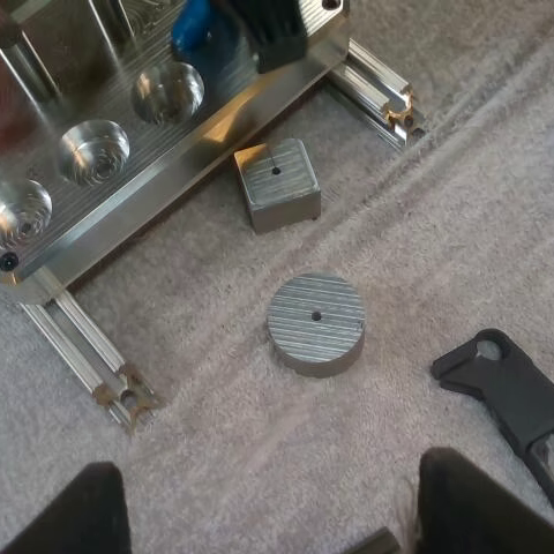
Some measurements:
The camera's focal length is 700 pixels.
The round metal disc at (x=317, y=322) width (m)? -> About 0.047 m.
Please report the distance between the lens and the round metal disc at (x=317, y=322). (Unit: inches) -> About 14.0 in.
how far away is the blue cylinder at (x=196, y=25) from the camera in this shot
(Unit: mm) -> About 382 mm.
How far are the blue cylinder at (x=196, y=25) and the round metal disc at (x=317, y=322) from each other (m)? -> About 0.174 m.
